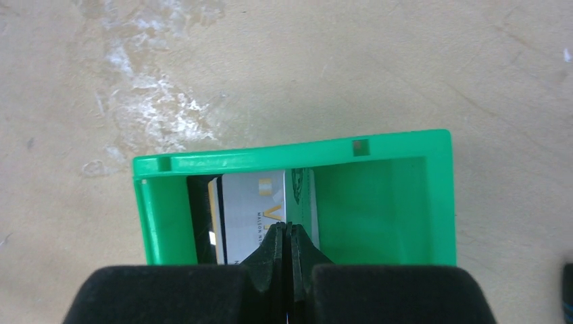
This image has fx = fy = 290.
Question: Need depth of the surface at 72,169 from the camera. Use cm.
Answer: 23.5 cm

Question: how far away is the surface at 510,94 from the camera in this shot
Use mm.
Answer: 180 mm

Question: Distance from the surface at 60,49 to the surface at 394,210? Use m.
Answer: 0.280 m

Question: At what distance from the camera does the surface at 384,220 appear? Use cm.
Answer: 19.8 cm

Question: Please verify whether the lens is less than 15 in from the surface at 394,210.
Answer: Yes

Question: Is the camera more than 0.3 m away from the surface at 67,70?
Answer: No

